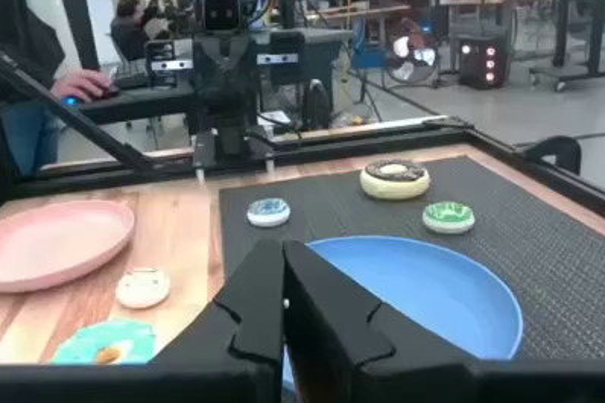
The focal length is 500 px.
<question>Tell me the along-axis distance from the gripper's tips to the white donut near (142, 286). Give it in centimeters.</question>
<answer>28.9 cm</answer>
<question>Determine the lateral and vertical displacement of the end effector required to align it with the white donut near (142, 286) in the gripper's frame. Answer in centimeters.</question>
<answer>9.4 cm to the left, then 19.9 cm down</answer>
